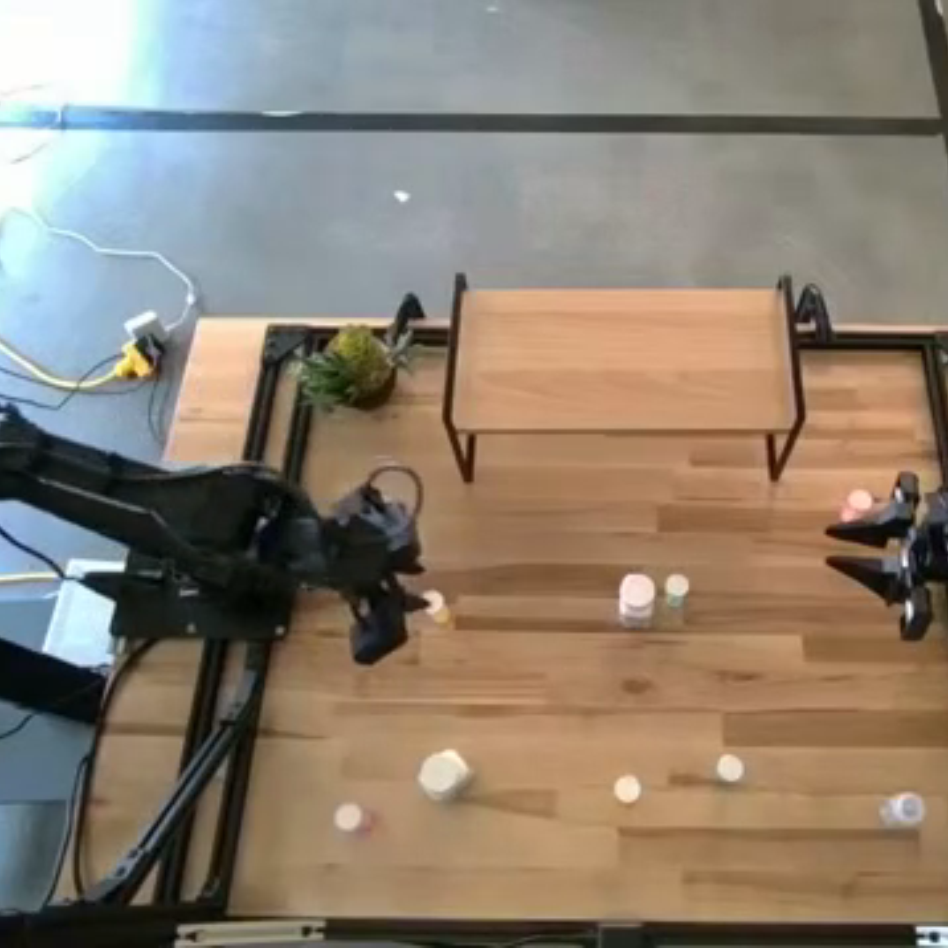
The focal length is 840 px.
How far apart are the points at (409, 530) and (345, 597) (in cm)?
10.5
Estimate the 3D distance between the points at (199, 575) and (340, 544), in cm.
25.1
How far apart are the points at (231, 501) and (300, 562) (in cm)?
7.9
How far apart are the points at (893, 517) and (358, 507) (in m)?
0.561
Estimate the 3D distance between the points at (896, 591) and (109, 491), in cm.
73.0
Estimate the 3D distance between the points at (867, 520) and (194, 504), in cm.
65.0
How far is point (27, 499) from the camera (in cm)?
77.6
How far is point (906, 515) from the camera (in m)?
0.880
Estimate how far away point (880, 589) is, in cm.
86.9
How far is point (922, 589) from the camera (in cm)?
81.3
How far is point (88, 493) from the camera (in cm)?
70.8
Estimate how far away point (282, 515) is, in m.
0.755
